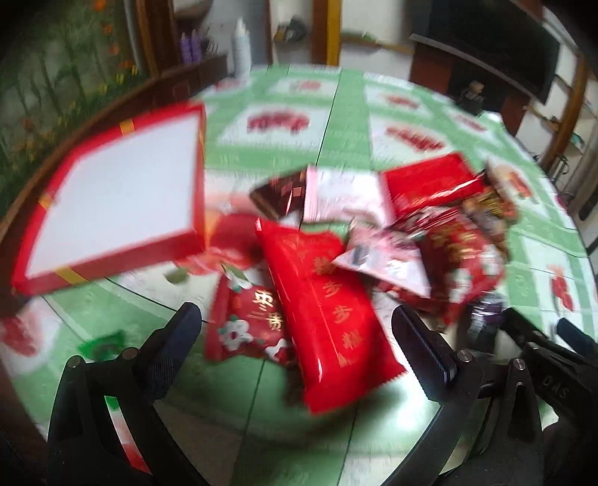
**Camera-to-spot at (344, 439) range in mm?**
91 mm

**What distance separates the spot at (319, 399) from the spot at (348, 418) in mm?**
36 mm

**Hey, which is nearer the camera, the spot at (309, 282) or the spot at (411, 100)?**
the spot at (309, 282)

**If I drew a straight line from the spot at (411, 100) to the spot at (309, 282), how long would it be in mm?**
487 mm

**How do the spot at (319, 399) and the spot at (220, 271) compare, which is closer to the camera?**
the spot at (319, 399)

